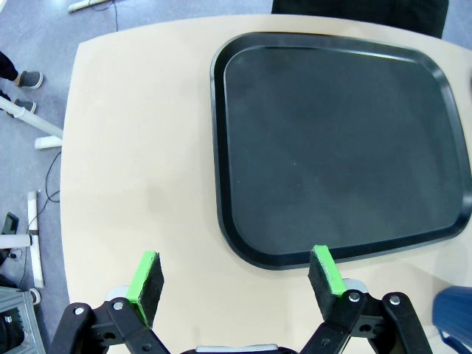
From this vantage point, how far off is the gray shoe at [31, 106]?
47.1 inches
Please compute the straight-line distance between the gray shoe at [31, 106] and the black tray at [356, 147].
65.8 inches
